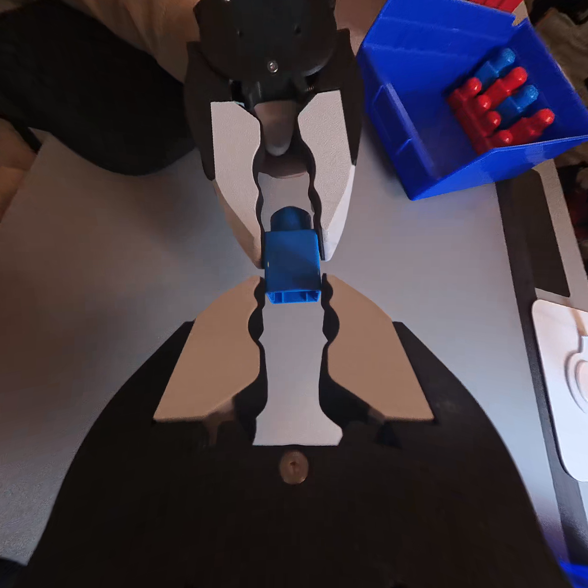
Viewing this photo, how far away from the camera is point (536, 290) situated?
372mm

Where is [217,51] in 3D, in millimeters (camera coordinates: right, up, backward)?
(-40, 127, -129)

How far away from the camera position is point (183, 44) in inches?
7.54

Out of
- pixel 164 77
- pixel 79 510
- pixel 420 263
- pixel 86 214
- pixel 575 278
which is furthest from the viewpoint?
pixel 575 278

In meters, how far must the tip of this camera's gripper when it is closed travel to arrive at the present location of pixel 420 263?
0.23

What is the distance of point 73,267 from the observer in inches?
7.33

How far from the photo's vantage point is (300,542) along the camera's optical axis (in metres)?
0.04

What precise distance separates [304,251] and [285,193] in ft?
0.51

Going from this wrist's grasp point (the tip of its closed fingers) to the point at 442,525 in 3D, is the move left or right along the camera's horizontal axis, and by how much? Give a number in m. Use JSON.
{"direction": "right", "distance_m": 0.026}

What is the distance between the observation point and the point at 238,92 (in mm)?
143

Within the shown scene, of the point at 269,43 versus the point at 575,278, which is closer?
the point at 269,43

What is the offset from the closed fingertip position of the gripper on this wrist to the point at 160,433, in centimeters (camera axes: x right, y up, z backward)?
(-3.2, -4.2, 8.5)

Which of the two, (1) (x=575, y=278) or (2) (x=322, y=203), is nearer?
(2) (x=322, y=203)

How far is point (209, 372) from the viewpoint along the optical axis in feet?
0.24

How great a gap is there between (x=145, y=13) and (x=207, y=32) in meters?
0.12

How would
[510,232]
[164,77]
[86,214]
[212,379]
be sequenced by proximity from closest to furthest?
[212,379]
[86,214]
[164,77]
[510,232]

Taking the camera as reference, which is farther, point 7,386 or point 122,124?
point 122,124

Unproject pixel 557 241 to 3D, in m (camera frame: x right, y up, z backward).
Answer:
(0.461, 0.092, -0.431)

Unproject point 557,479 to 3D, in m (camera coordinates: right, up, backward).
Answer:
(0.307, -0.216, -0.287)

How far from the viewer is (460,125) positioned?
0.42 metres

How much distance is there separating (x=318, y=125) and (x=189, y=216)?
0.14m

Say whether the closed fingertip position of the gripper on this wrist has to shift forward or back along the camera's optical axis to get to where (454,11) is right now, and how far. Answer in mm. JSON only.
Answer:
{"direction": "forward", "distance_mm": 167}

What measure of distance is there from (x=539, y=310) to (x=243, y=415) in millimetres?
464

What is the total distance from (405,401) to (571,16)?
12.793ft

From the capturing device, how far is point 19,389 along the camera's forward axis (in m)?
0.16

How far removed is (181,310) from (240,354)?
14.5 cm

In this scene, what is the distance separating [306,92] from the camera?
0.14 meters
